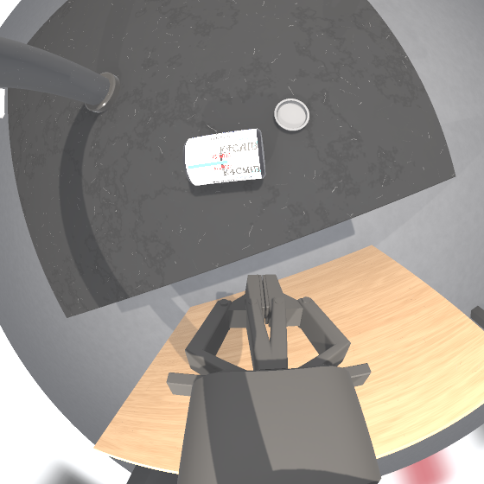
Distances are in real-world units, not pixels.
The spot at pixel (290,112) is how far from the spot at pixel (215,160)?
~154 millimetres

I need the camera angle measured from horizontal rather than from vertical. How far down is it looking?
~74°

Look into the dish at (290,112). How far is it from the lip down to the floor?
~8 millimetres

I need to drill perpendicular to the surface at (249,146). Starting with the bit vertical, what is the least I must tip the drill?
~8°

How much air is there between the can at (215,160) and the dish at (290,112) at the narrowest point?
~36 millimetres

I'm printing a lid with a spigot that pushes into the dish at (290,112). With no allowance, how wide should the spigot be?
~49 millimetres

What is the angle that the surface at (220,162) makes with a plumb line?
~71°

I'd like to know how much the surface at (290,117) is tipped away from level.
~0°

